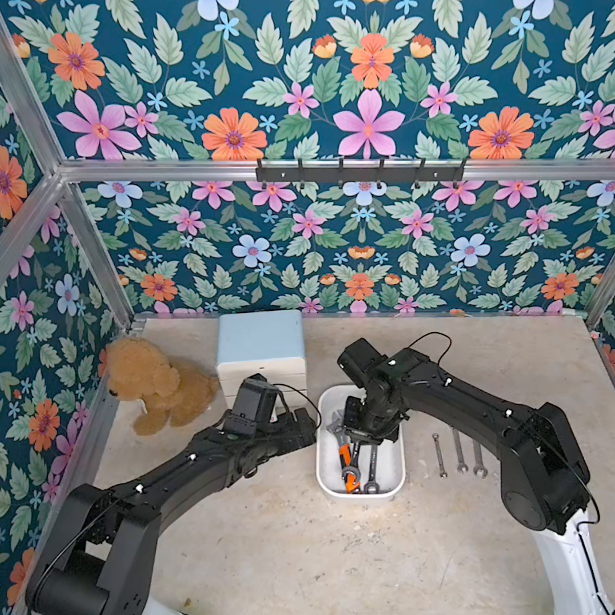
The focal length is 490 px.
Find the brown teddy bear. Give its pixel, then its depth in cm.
(168, 390), 92.2 cm
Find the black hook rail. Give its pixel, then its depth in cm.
(382, 173), 94.0 cm
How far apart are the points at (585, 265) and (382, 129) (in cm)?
60.5
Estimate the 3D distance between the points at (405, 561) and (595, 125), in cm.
86.6
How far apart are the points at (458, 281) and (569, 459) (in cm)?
68.8
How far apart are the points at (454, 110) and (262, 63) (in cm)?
34.6
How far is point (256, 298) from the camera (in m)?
1.229
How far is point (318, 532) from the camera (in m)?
0.891
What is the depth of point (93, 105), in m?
0.874
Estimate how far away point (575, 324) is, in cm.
122.4
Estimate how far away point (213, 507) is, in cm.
92.4
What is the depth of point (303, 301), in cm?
123.9
